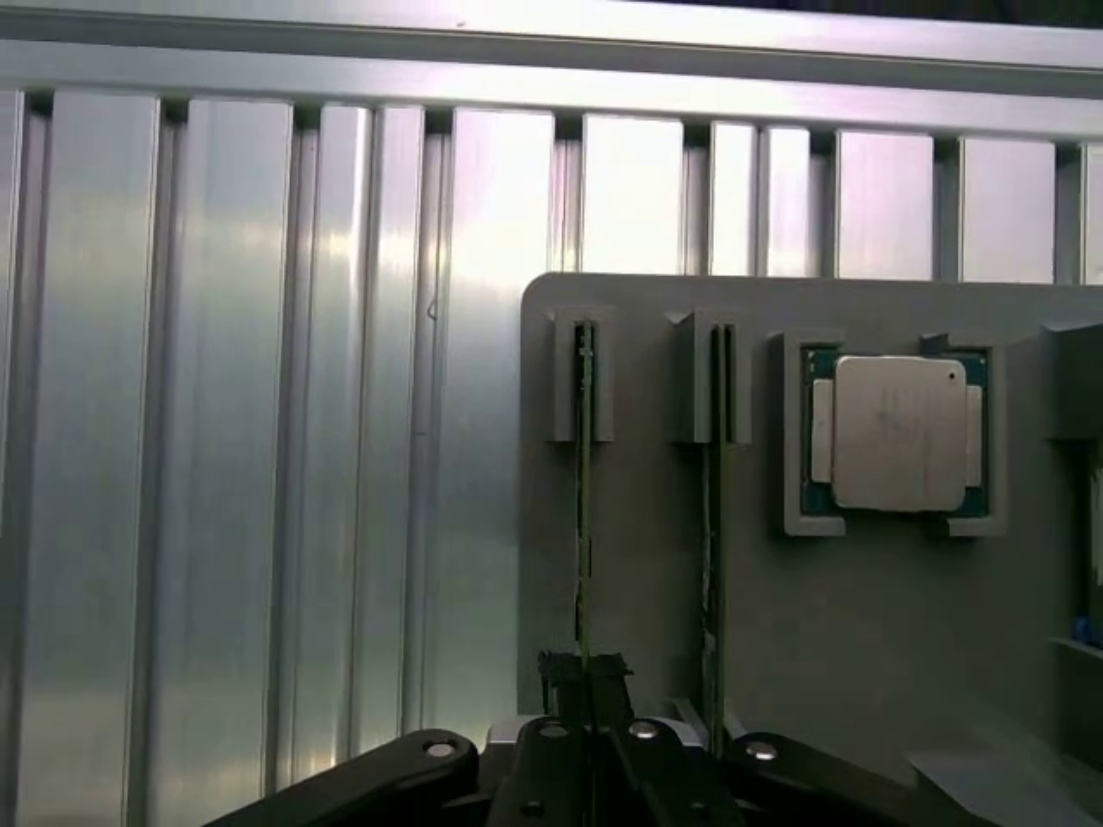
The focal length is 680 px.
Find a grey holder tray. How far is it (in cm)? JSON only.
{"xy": [648, 569], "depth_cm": 19.6}
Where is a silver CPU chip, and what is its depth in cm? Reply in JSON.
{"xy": [900, 431], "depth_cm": 18.7}
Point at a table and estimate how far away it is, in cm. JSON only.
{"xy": [261, 516], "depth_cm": 20.0}
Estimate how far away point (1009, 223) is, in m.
0.212
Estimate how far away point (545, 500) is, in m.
0.198
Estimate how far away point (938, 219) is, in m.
0.214
